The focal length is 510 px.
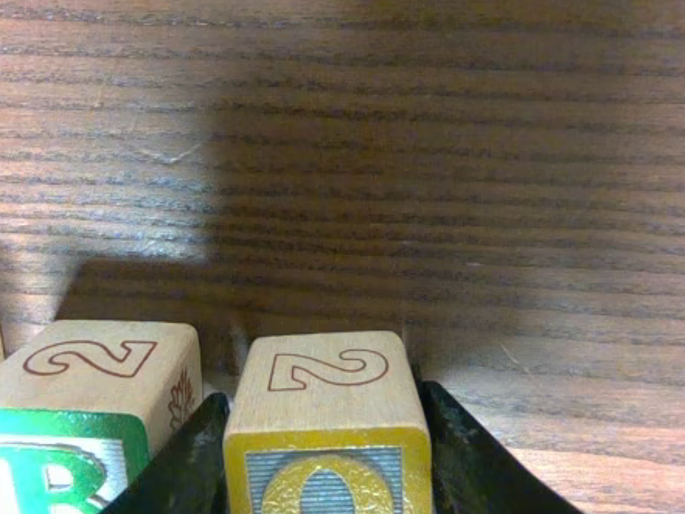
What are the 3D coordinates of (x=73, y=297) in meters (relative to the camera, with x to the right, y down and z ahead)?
(-0.053, 0.008, 0.096)

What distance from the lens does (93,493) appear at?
0.074 meters

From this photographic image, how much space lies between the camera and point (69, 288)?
95mm

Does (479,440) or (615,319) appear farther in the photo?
(615,319)

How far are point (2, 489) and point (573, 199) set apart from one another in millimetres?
105

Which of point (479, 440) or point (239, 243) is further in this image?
point (239, 243)

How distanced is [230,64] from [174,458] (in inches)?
2.47

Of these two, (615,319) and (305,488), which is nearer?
(305,488)

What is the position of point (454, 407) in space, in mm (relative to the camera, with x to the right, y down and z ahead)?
(18, 24, 83)

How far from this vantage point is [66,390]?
0.243ft

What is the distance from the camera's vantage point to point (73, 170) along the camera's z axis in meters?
0.088

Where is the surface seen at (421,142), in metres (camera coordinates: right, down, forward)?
(0.014, -0.020, 0.089)

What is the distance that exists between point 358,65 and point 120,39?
40 mm

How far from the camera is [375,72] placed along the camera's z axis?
0.085m

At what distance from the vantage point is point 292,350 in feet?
0.309

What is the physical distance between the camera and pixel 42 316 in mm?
97

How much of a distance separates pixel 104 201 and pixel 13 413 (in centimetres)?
3.9

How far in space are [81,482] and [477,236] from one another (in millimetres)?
77

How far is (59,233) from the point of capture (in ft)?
0.302

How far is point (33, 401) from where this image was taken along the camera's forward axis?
0.071m

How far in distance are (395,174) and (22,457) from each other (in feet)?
0.243
